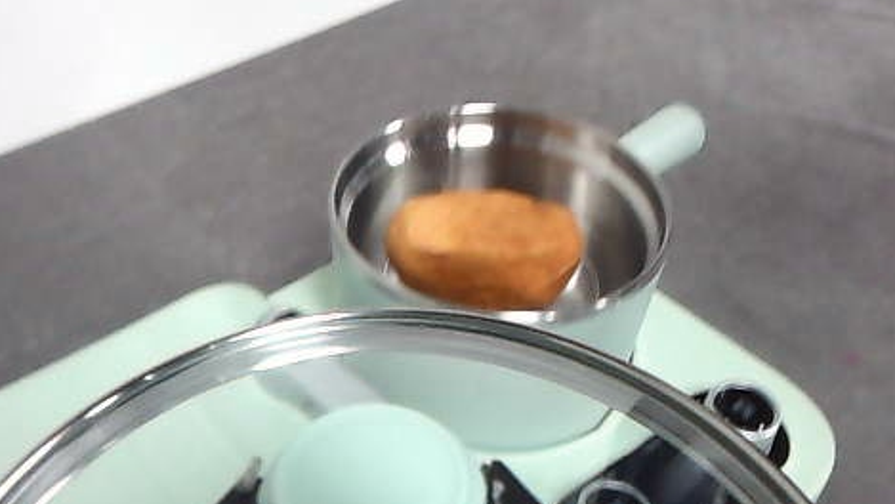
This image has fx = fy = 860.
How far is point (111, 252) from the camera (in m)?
0.596
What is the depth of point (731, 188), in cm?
63.6
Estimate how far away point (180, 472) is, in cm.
36.4
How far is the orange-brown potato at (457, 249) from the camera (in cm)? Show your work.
Real size: about 9.2 cm
Endpoints: (386, 249), (582, 249)
Apparent size = 582 - 386 = 196 px
Distance from the camera = focal length * real size / apparent size = 860 * 9.2 / 196 = 40.4 cm
